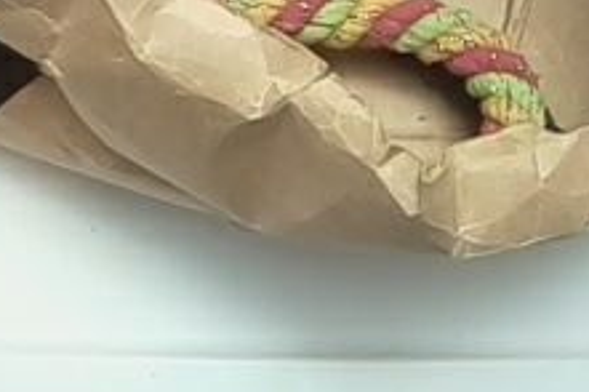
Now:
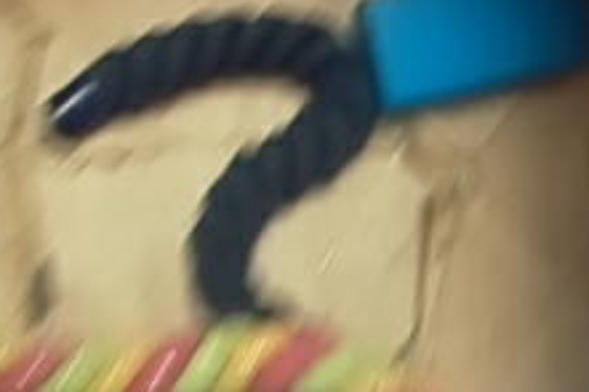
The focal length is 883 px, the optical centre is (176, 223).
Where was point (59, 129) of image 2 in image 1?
out of view
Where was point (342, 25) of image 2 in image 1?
out of view
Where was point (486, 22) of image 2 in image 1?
out of view
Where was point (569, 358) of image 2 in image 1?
out of view
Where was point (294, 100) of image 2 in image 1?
out of view
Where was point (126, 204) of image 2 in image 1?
out of view
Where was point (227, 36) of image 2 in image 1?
out of view
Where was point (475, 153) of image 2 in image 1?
out of view
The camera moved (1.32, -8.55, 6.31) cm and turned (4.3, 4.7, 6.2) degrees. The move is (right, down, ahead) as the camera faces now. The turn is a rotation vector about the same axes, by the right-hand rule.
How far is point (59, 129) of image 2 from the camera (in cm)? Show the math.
In image 1: out of view, so can't triangulate
Depth: about 24.9 cm
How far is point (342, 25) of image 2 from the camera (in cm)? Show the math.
In image 1: out of view, so can't triangulate
Depth: about 25.9 cm
